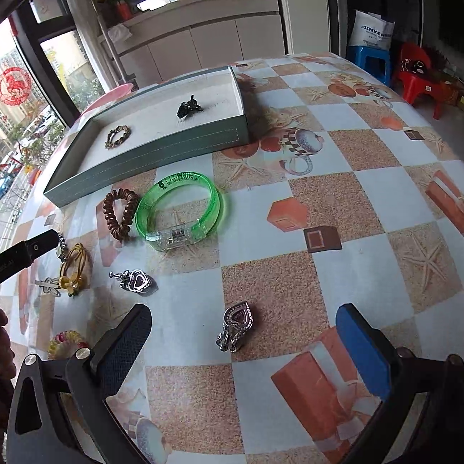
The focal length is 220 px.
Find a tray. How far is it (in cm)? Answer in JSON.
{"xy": [160, 139], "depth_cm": 18.7}
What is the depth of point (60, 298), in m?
0.164
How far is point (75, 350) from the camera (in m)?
0.134
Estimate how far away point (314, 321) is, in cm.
12.5
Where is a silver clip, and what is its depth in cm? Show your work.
Pixel: (237, 318)
Opposite edges: (223, 323), (247, 330)
Size in the image = sqrt((247 - 223)^2 + (330 - 323)^2) = 25 px
Physical size: about 1.5 cm
Depth = focal length * physical size / size in the image = 220 * 1.5 / 25 = 13.2 cm
